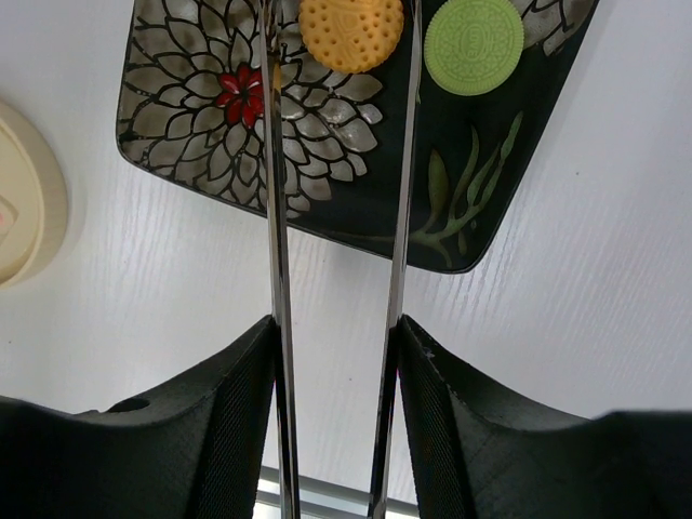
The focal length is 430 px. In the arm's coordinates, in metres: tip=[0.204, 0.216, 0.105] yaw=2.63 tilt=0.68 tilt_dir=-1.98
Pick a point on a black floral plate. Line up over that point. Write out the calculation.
Black floral plate: pixel (335, 195)
Going straight down, the gripper lands at: (351, 266)
Error right in the picture ≈ -0.008 m
Error up in the picture ≈ 0.040 m
Picture right, in the arm's axes = (cos(yaw), sin(yaw)) = (cos(2.63), sin(2.63)) = (-0.872, 0.490)
Picture up, in the arm's axes = (-sin(yaw), cos(yaw)) = (-0.490, -0.872)
Move = error right * picture right + error up * picture up = -0.008 * (-0.872, 0.490) + 0.040 * (-0.490, -0.872) = (-0.013, -0.039) m
Goal = tip + move = (0.204, 0.216) + (-0.013, -0.039) = (0.191, 0.177) m
Distance to move = sqrt((-0.013)^2 + (-0.039)^2) = 0.041 m
Lined up to begin with (within 0.02 m)? 0.041 >= 0.02, so no
